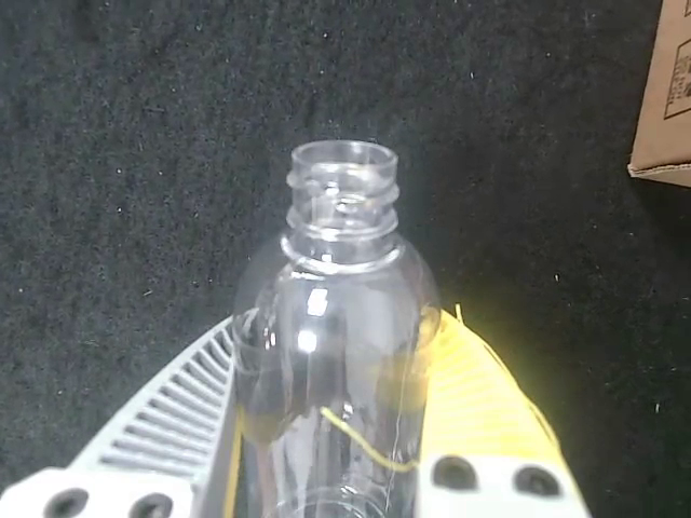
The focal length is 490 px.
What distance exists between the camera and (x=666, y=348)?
0.17 meters

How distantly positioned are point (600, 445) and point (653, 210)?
0.08 metres

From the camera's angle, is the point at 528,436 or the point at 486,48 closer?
the point at 528,436

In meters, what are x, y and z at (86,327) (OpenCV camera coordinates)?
(-0.088, 0.027, 0.177)

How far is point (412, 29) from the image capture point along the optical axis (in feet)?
0.54

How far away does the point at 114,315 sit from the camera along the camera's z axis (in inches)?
6.93

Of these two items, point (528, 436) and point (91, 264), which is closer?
point (528, 436)

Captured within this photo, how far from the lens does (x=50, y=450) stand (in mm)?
181

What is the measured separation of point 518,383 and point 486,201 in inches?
2.54

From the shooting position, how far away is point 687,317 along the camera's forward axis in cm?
16.8

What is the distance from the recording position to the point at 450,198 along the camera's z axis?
0.557 ft

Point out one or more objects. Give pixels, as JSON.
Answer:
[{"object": "clear plastic bottle", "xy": [340, 216]}]

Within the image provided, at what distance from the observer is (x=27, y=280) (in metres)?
0.18

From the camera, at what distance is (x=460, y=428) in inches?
3.47

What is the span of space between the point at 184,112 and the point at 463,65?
0.10m

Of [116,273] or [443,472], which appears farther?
[116,273]

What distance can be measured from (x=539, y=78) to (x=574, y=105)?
1.5cm

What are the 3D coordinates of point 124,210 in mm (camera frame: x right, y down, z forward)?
(-73, -14, 174)
